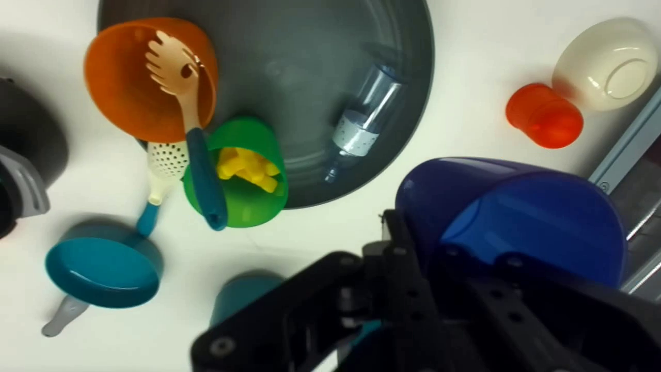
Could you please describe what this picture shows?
A black gripper holds a blue cup above a white surface scattered with colourful cups, utensils, a cream bowl and a round dark tray with a clear bottle on it.
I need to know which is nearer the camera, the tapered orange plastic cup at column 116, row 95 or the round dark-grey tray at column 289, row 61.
the tapered orange plastic cup
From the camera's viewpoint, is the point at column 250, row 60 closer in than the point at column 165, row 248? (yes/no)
yes
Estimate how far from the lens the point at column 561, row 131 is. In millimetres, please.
315 millimeters
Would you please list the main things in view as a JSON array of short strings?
["dark grey round tray", "orange cup", "green cup", "yellow pieces", "utensil with a pronged head", "perforated utensil", "clear bottle", "small red-orange cup", "cream bowl", "teal pan-like item", "blue cup", "black gripper"]
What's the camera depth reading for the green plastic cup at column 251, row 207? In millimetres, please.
328 millimeters
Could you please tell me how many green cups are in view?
One green cup
